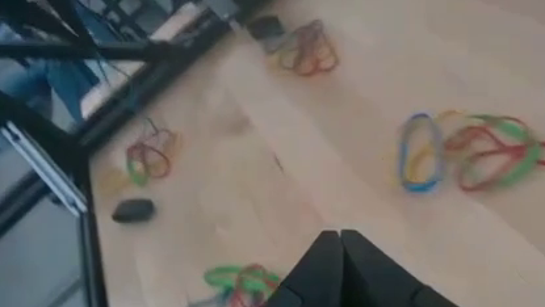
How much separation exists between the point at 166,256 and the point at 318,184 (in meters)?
0.176

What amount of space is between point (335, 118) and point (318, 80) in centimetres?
6.6

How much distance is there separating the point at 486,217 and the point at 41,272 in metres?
2.313

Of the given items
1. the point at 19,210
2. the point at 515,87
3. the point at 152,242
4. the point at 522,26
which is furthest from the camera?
the point at 19,210

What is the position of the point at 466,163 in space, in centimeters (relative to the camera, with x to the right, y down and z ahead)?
(14.2, 0.7, 30.5)

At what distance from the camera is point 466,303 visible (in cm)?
24.9

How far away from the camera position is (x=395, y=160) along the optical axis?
341 mm

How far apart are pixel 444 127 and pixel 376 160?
0.060 m

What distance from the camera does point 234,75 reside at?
1.837 feet

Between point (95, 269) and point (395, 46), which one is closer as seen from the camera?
point (395, 46)

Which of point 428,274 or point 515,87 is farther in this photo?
point 515,87

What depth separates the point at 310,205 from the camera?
36.4 cm

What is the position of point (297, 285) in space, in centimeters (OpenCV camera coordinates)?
(0.4, 2.3, 7.1)

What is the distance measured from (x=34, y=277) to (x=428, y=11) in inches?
91.19

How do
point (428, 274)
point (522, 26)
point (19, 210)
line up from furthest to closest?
point (19, 210) → point (522, 26) → point (428, 274)

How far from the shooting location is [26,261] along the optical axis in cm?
229.1

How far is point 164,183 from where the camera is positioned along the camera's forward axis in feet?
1.665

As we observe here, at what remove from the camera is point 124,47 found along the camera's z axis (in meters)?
0.608

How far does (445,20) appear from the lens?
1.325 feet

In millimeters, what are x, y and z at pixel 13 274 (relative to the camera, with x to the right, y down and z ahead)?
(-1373, 649, 2297)

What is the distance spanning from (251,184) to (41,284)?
205.6cm

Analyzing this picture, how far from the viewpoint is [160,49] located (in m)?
0.629

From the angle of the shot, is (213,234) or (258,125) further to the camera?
(258,125)
